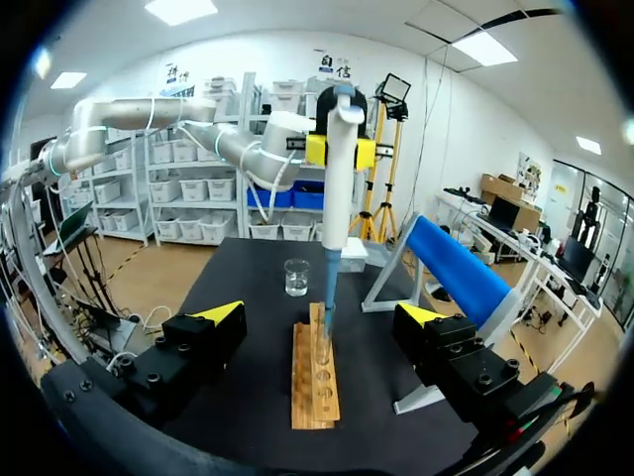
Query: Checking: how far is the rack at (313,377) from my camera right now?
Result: ~26 cm
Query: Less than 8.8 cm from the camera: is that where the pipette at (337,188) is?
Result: No
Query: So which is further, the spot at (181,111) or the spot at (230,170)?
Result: The spot at (230,170)
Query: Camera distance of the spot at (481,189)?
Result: ~254 cm
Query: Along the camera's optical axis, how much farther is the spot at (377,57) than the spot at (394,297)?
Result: ~122 cm
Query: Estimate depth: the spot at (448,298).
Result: ~164 cm
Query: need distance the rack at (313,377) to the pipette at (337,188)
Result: ~27 cm
